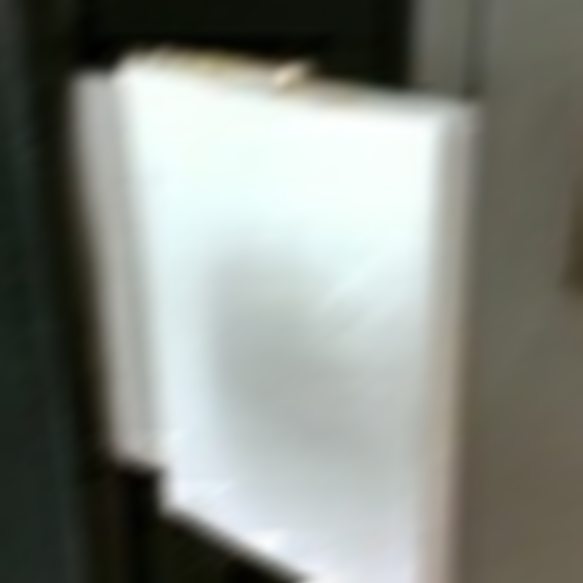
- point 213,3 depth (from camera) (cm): 9.4
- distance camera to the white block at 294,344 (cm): 7.5
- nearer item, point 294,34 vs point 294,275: point 294,275
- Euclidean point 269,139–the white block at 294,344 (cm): 1.6
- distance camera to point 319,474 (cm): 7.8
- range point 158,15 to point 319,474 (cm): 4.6
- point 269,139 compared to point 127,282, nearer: point 269,139
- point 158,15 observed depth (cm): 9.1
